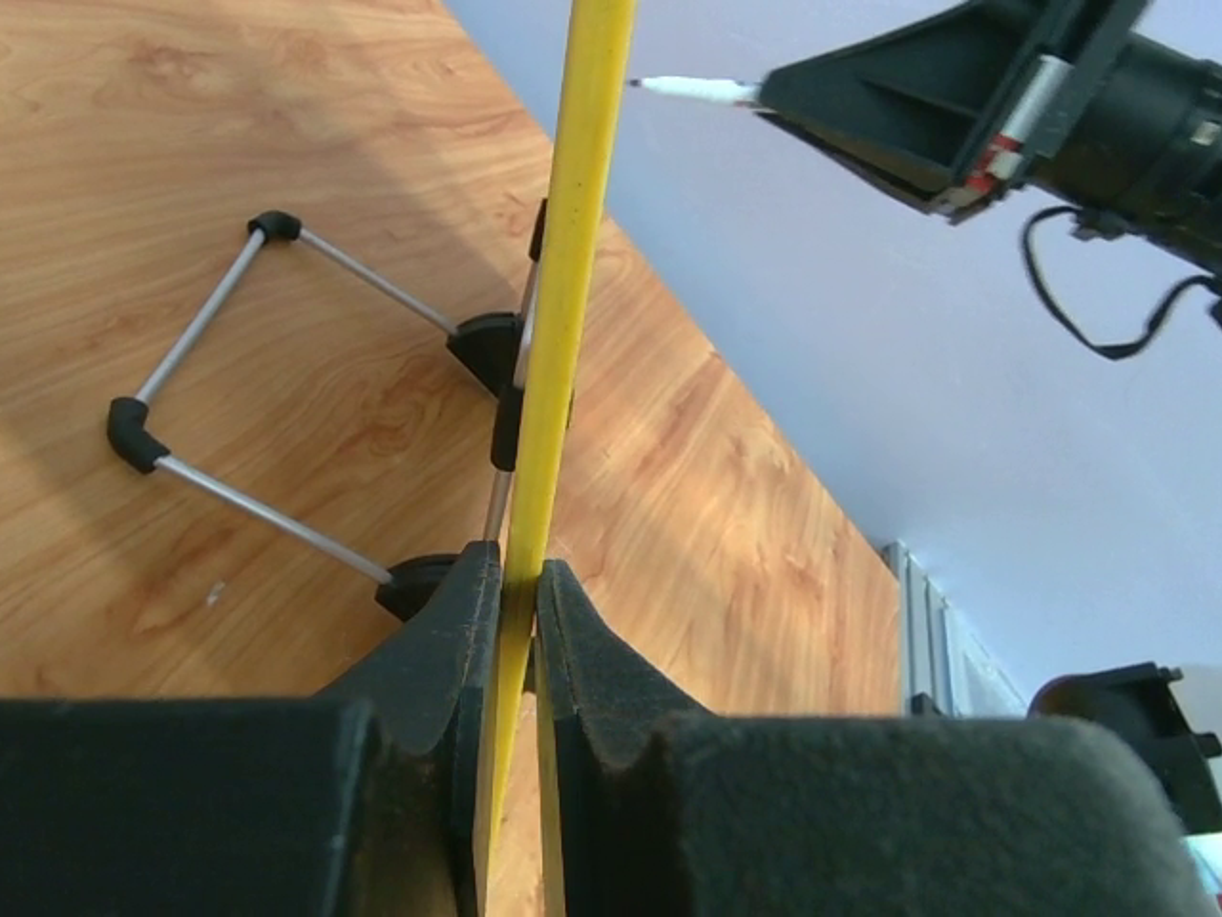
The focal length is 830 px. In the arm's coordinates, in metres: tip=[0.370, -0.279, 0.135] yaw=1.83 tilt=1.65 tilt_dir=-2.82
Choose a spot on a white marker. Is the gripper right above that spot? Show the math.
White marker: at (736, 94)
Going straight down, the gripper lands at: (216, 794)
Offset right in the picture ~ 0.065 m
Offset up in the picture ~ 0.244 m
Picture right, in the arm's axes = (cos(yaw), sin(yaw)) = (cos(1.83), sin(1.83)) = (-0.256, 0.967)
Picture up, in the arm's axes = (-sin(yaw), cos(yaw)) = (-0.967, -0.256)
Move = offset right * picture right + offset up * picture up = 0.065 * (-0.256, 0.967) + 0.244 * (-0.967, -0.256) = (-0.253, 0.000) m
Goal = tip + move = (0.370, -0.279) + (-0.253, 0.000) = (0.117, -0.279) m
Length of the move = sqrt((-0.253)**2 + 0.000**2) = 0.253 m
Lined up (within 0.02 m)? 0.253 >= 0.02, so no
